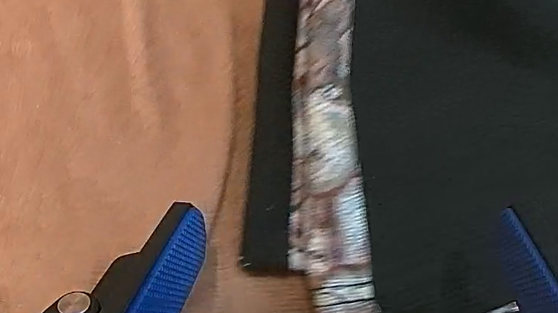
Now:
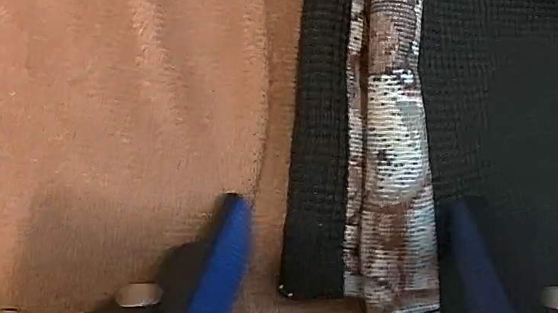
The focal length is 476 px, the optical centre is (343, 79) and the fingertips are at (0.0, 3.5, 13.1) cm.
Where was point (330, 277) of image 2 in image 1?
[276, 252]
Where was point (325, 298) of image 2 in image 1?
[273, 269]
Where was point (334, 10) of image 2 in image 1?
[283, 43]
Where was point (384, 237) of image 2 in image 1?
[319, 219]
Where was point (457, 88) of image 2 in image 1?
[390, 101]
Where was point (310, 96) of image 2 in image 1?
[265, 110]
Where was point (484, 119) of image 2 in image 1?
[412, 131]
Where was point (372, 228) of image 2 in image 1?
[310, 212]
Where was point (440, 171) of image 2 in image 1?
[371, 167]
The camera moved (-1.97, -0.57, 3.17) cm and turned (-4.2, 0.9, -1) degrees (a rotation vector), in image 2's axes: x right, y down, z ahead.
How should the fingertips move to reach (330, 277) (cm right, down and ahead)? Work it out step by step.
Same point in image 1: (276, 252)
Lens distortion: large, but it mostly cancels out here
Corrected for the turn = (276, 252) rotated by (4.2, -0.9, 1) degrees = (267, 213)
Parallax in y = 213 - 277 = -64 px
Pixels from centre = 213 - 79 = 134 px
Depth = (focal length · move down - pixels from centre · move ahead) / parallax = (476 · (-0.57) - 134 · 3.17) / (-64) = (-271.32 - 424.78) / (-64) = -696.1 / (-64) = 10.9 cm
Right of the camera ≈ -0.3 cm
Down from the camera ≈ 4.8 cm
From the fingertips = (right, down, depth) - fingertips = (-0.3, 4.8, 10.9) - (0.0, 3.5, 13.1) = (-0.3, 1.3, -2.2) cm
If I closed now, would that point be between the fingertips? yes
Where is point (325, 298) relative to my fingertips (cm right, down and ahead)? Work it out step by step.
Same point in image 1: (273, 269)
Lens distortion: large, but it mostly cancels out here
Corrected for the turn = (273, 269) rotated by (4.2, -0.9, 1) degrees = (264, 229)
Parallax in y = 229 - 298 = -69 px
Pixels from centre = 229 - 79 = 150 px
Depth = (focal length · move down - pixels from centre · move ahead) / parallax = (476 · (-0.57) - 150 · 3.17) / (-69) = (-271.32 - 475.5) / (-69) = -746.82 / (-69) = 10.8 cm
Right of the camera ≈ -0.4 cm
Down from the camera ≈ 5.4 cm
From the fingertips = (right, down, depth) - fingertips = (-0.4, 5.4, 10.8) - (0.0, 3.5, 13.1) = (-0.4, 1.9, -2.3) cm
If I closed now, would that point be between the fingertips? maybe
